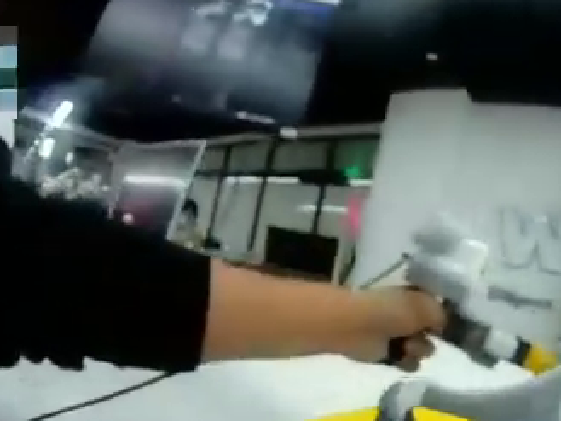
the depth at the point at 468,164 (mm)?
about 2623mm
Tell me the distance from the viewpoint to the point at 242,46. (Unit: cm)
about 72.6cm
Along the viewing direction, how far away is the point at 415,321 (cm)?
about 30.0cm
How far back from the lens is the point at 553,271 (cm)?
about 202.4cm
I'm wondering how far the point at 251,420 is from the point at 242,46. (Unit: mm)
about 689mm
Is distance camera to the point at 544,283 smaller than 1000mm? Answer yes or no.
no
